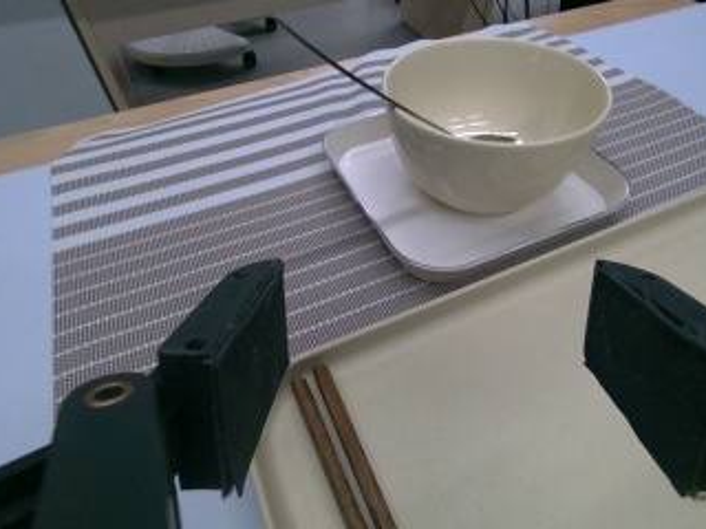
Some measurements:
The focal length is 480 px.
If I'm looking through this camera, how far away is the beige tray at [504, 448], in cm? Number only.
18.4
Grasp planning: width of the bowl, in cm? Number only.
9.9
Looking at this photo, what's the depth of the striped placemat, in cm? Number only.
30.3
